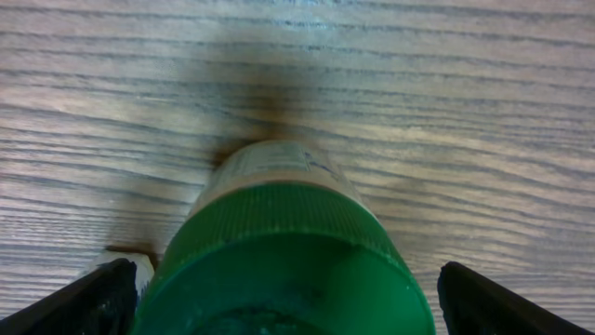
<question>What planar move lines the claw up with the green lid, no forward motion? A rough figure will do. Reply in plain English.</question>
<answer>Go 0.00 m to the left and 0.03 m up.</answer>
